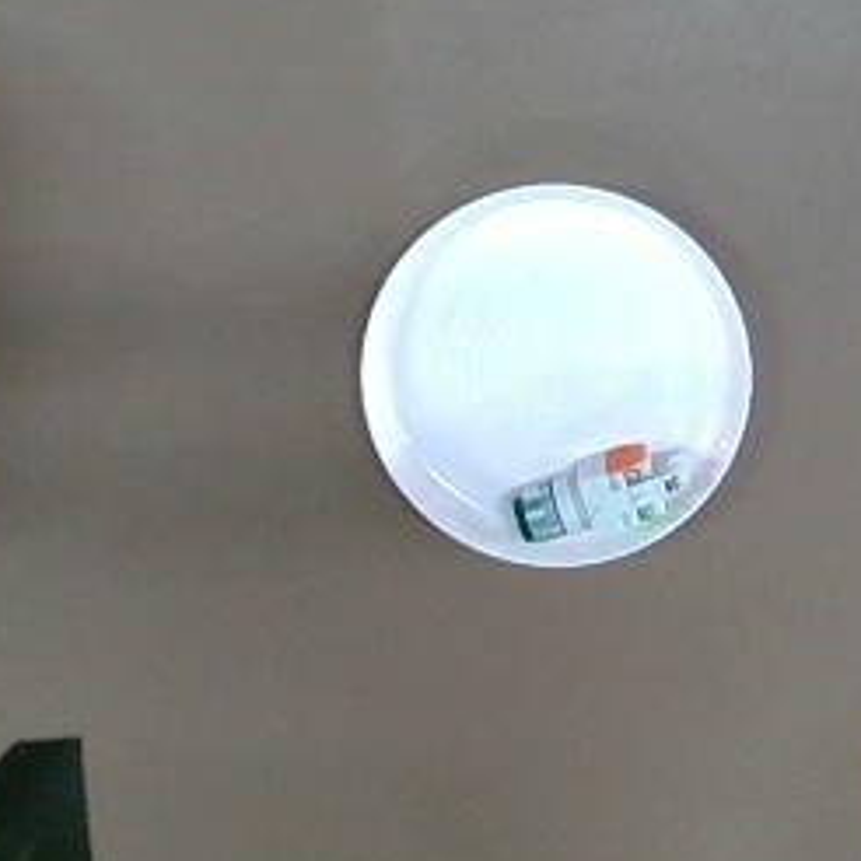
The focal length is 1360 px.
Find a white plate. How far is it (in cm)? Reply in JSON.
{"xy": [554, 323], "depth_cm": 65.2}
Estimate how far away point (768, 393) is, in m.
0.658
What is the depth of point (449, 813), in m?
0.689
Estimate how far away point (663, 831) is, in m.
0.688
